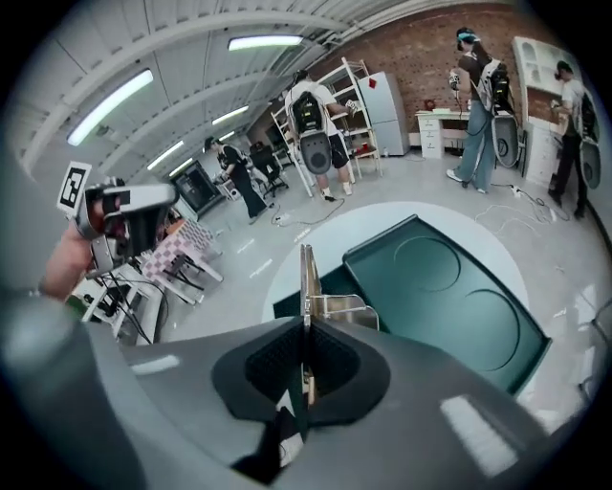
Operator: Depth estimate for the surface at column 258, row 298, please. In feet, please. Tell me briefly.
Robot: Approximately 4.0 ft.
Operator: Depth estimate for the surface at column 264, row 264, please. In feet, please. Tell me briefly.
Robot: Approximately 5.0 ft.
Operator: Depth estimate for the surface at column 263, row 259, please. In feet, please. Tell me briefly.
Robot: Approximately 5.2 ft.
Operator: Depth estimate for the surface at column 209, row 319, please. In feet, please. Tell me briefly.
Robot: Approximately 4.1 ft.
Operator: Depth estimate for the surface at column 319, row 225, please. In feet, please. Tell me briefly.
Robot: Approximately 5.2 ft.
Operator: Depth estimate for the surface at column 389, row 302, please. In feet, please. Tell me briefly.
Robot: Approximately 0.4 ft.
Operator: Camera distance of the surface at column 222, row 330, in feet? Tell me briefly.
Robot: 3.6 ft, roughly.
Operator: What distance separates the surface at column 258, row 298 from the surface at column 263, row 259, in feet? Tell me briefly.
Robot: Just about 1.6 ft.
